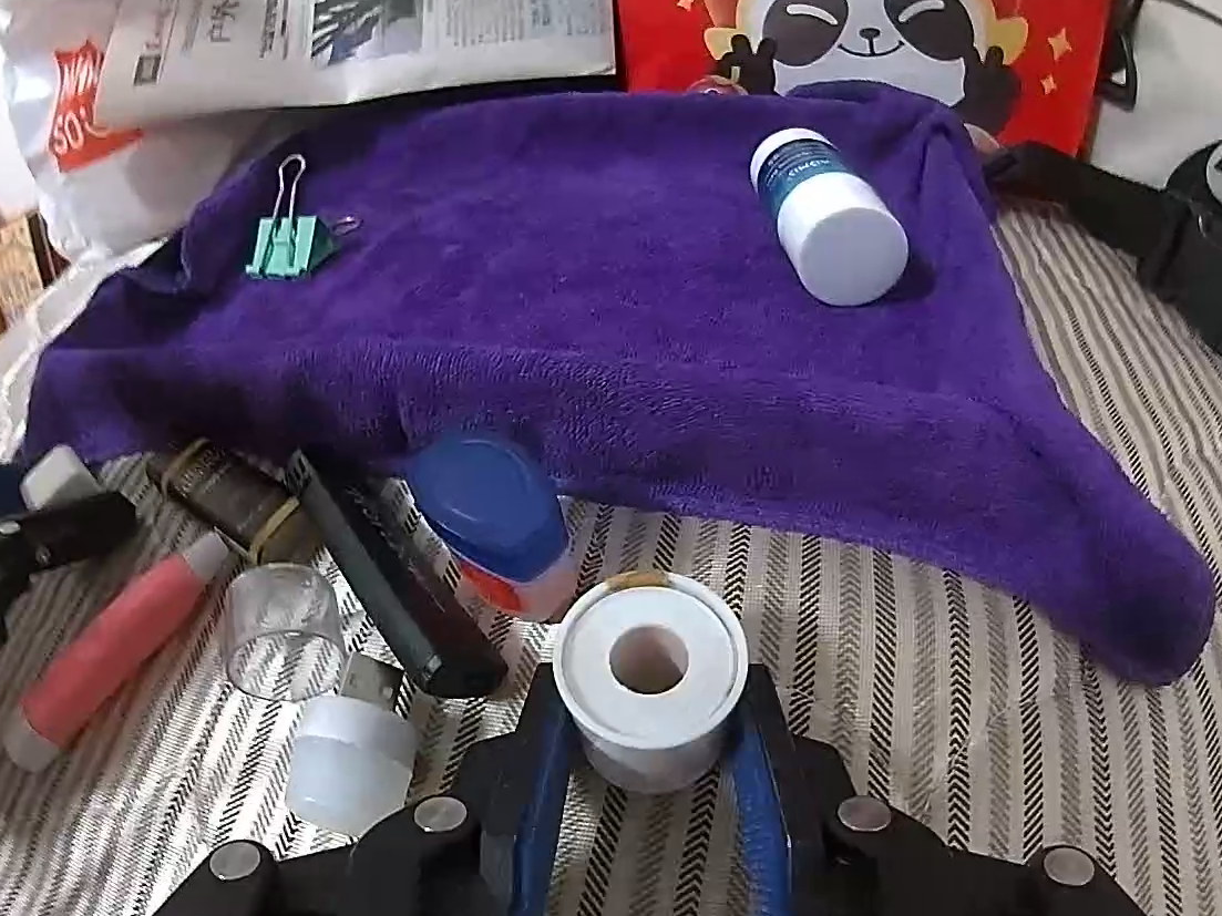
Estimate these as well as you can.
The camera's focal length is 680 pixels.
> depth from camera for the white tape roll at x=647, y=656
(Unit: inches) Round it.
approximately 4 in
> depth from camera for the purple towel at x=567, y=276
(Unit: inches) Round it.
approximately 9 in
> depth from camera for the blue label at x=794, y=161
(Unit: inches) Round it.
approximately 8 in
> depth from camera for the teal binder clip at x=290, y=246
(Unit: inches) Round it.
approximately 9 in
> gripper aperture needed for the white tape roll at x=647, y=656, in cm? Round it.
approximately 3 cm
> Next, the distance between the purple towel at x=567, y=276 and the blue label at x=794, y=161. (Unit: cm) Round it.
approximately 9 cm
